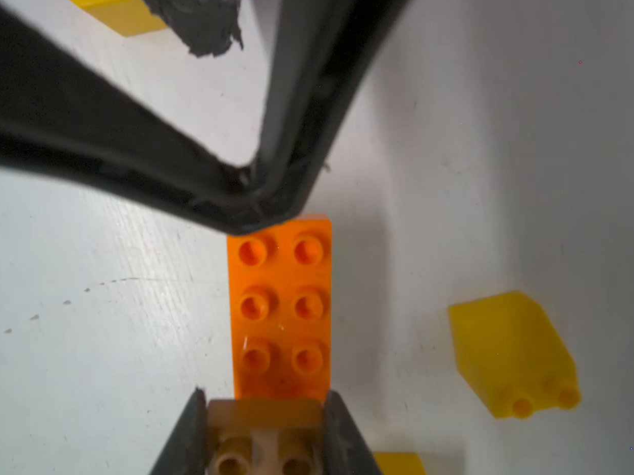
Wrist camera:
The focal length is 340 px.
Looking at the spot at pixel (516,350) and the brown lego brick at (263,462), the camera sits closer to the brown lego brick at (263,462).
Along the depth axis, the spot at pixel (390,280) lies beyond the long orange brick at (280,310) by 2.2 inches.
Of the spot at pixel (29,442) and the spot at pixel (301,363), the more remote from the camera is the spot at pixel (29,442).
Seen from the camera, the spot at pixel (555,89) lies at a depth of 6.0 inches.
